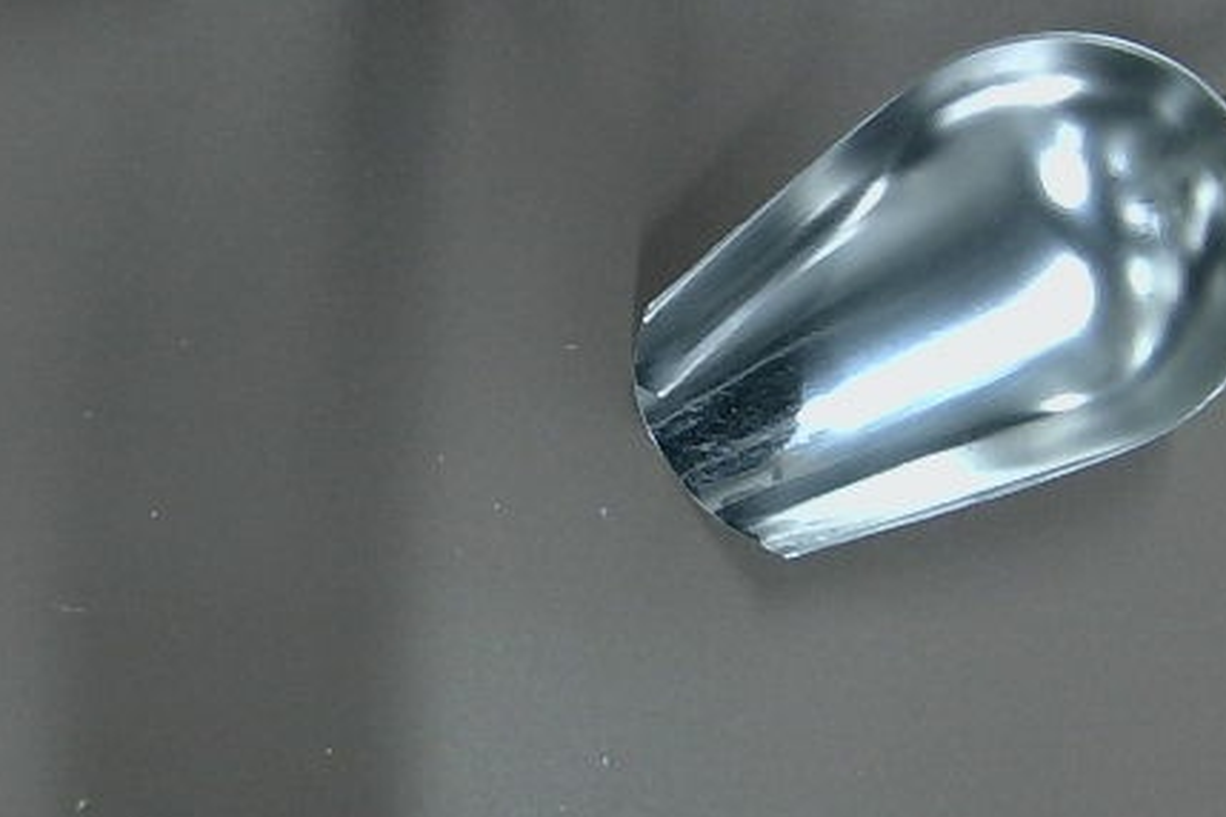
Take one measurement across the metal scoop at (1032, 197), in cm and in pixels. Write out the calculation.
Real size ≈ 9.7 cm
Endpoints: (981, 51), (1122, 452)
Apparent size = √((1122 - 981)² + (452 - 51)²) = 425 px
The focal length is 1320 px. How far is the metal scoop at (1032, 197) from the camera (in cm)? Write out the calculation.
Distance from the camera = focal length × real size / apparent size = 1320 × 9.7 / 425 = 30.1 cm
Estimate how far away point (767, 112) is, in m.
0.336
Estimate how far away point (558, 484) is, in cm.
33.5
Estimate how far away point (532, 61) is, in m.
0.337
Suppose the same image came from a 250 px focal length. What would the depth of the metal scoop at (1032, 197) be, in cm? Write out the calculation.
Distance from the camera = focal length × real size / apparent size = 250 × 9.7 / 425 = 5.7 cm
